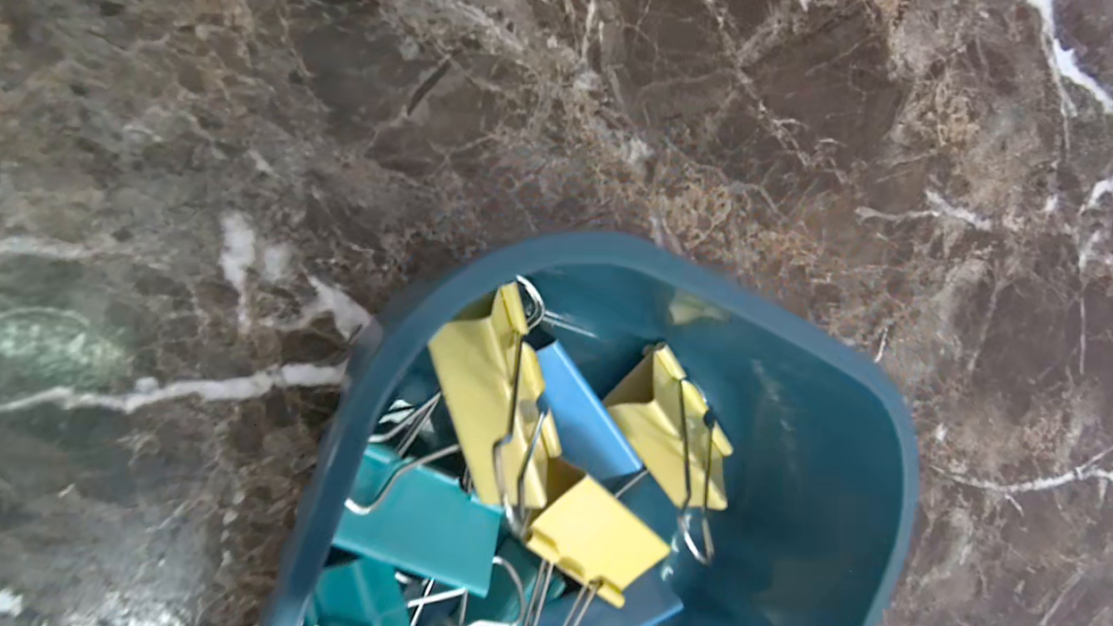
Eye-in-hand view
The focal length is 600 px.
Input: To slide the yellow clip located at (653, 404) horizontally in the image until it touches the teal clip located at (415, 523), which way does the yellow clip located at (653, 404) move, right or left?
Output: Left.
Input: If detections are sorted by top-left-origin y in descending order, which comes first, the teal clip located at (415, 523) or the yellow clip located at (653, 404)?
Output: The teal clip.
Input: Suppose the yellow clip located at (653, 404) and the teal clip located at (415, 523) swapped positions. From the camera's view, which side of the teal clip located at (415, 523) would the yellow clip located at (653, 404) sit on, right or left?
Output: Left.
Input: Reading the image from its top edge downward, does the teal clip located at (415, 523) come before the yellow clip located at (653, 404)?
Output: No.
